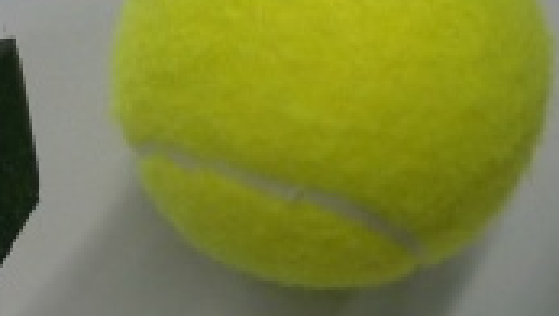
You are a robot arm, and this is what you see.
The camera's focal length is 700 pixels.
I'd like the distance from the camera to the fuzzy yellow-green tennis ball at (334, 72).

8.0 cm.

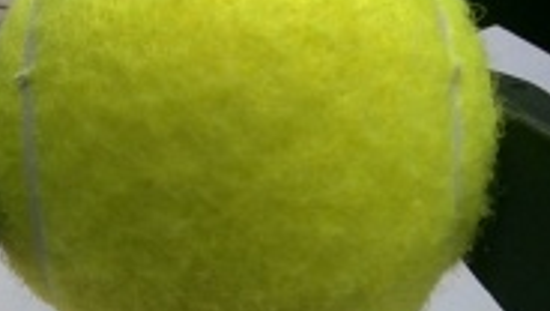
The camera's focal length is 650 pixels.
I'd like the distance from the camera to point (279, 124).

7.0 cm.

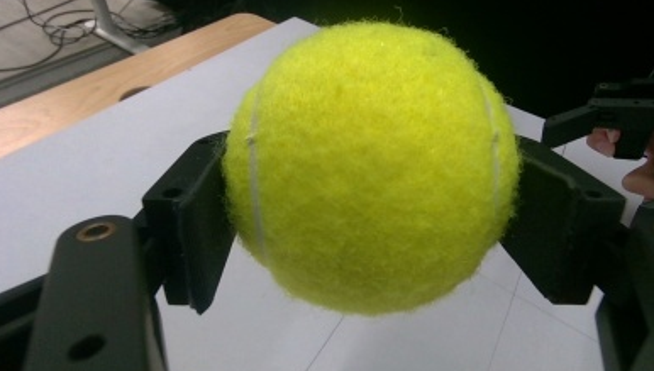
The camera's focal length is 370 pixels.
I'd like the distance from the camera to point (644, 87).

25.2 cm.

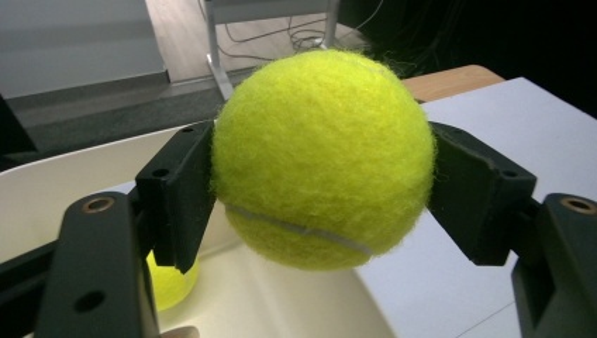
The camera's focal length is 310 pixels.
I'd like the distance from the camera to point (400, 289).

29.6 cm.

